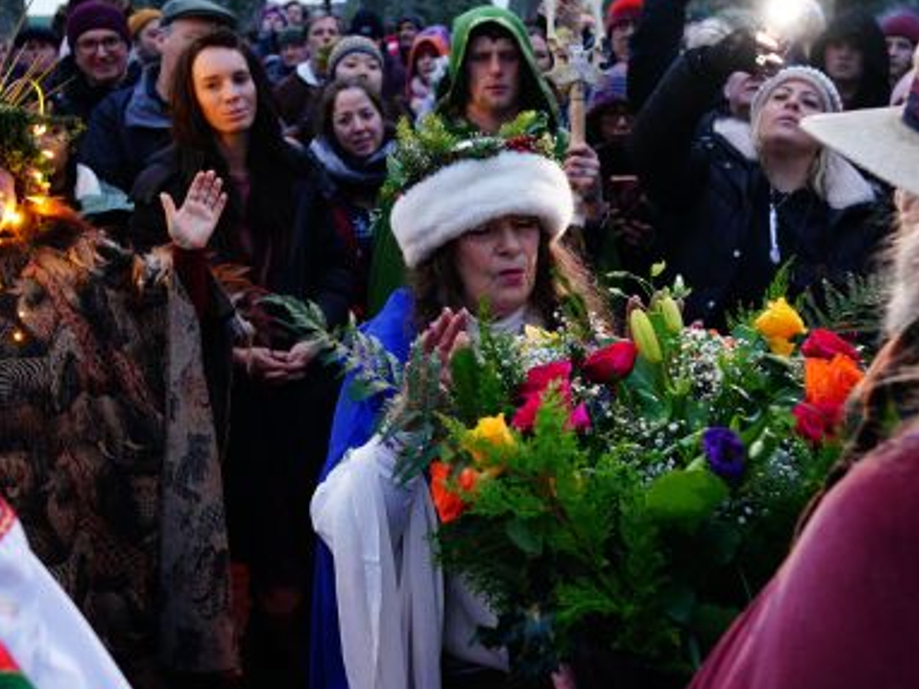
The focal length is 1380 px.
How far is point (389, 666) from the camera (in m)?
1.57
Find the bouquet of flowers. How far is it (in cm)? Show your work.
Position in the image: (622, 469)
Edge pixels: (435, 502), (836, 433)
Size in pixels = √((836 - 435)² + (502 - 433)²) = 407 px
Actual size ≈ 38.6 cm
Distance from the camera = focal length × actual size / size in pixels = 1380 × 38.6 / 407 = 130.9 cm
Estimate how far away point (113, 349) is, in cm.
244.1
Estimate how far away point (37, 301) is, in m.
2.33
